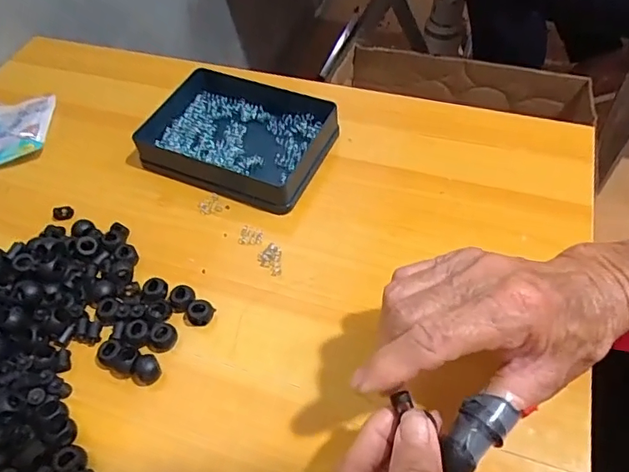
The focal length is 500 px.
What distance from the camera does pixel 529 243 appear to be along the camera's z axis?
37.7cm

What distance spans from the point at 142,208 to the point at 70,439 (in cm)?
18.6

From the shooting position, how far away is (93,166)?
45.0cm

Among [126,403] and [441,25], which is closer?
[126,403]

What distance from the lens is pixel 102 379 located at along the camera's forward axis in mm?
327

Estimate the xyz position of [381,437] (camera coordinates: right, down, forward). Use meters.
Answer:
(0.032, 0.096, 0.240)

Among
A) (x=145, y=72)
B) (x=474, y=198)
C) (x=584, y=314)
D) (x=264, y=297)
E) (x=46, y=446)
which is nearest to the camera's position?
(x=584, y=314)

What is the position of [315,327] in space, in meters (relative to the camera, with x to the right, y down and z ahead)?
(0.001, 0.062, 0.342)

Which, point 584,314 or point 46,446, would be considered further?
point 46,446

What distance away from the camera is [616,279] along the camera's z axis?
265 mm

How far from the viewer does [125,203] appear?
418 mm

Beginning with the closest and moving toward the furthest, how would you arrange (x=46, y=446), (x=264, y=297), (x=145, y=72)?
(x=46, y=446), (x=264, y=297), (x=145, y=72)

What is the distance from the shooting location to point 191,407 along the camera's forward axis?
1.036 feet

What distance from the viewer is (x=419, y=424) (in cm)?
23.2

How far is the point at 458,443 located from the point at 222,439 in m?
0.143

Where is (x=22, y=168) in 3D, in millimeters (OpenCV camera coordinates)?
(-260, -60, 446)

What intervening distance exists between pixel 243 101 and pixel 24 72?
10.01 inches

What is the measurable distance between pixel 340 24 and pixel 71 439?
1.466 metres

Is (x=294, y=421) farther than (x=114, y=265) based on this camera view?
No

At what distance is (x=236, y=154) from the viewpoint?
431 millimetres

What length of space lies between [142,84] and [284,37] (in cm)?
101.7

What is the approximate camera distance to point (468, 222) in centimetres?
38.8

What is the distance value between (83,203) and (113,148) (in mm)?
67
